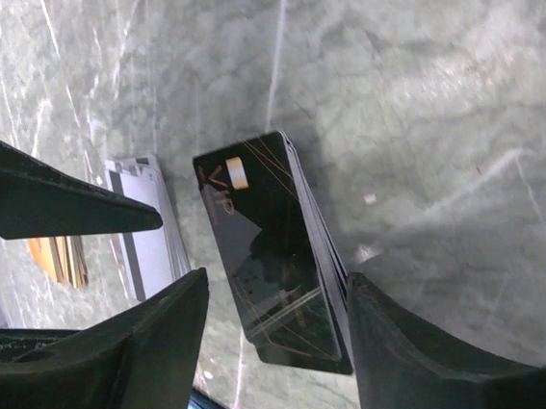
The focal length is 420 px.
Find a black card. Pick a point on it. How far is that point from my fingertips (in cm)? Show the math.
Where the fingertips would meet: at (275, 281), depth ~ 14.9 cm
Black card: at (291, 303), depth ~ 16.1 cm
Forward = object depth - fingertip depth = 16.1 - 14.9 = 1.2 cm
Right of the fingertips ~ 0.6 cm
Down from the fingertips ~ 1.0 cm
Total distance = sqrt(forward**2 + right**2 + down**2) = sqrt(1.2**2 + 0.6**2 + 1.0**2) = 1.7 cm
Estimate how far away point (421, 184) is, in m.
0.12
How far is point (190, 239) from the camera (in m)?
0.22
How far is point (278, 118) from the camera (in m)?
0.15
